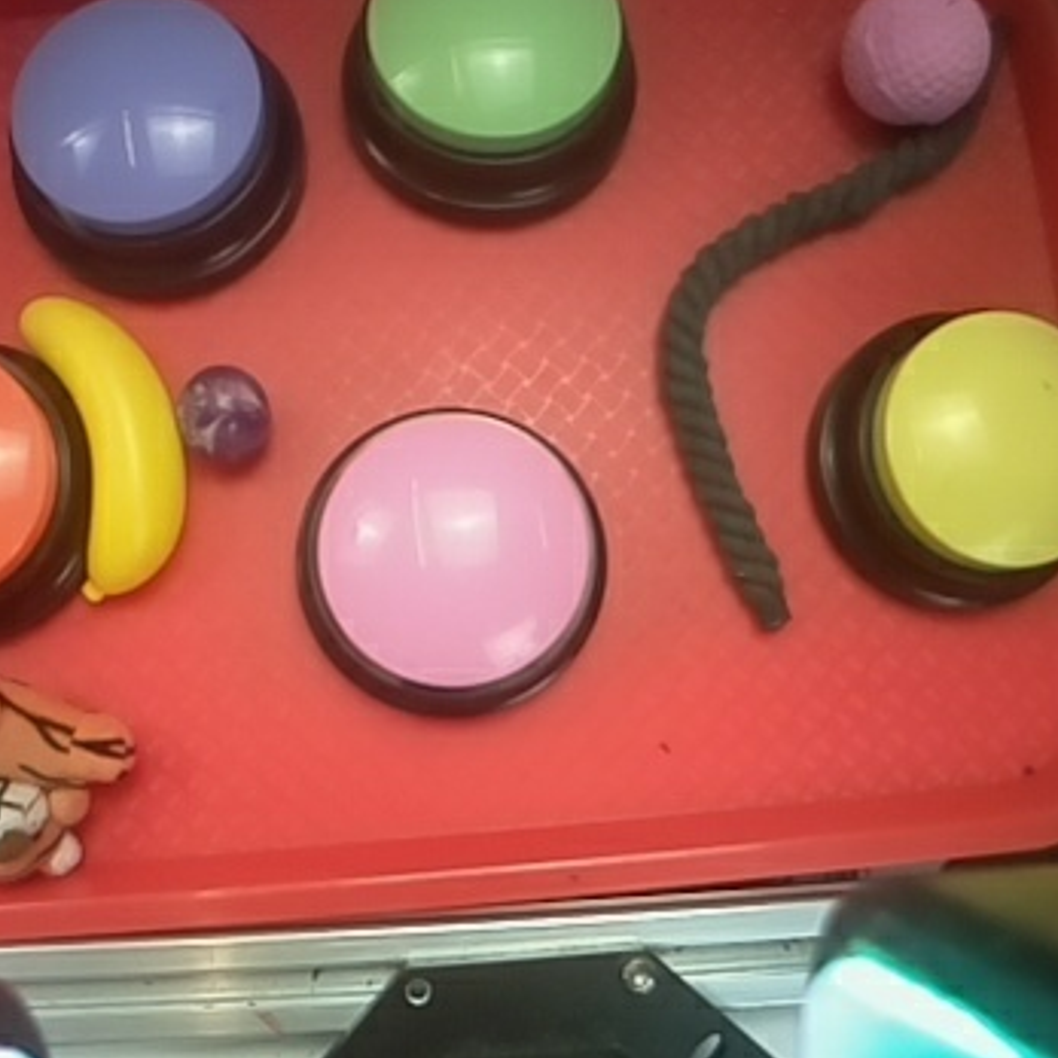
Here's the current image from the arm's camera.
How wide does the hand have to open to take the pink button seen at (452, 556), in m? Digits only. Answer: 0.080
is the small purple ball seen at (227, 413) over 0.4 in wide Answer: yes
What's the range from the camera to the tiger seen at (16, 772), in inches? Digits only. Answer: 10.4
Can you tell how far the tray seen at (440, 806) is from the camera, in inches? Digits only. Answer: 11.3
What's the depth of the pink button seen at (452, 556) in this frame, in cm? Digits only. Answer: 26.2
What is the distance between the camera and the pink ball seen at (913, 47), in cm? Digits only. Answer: 26.1
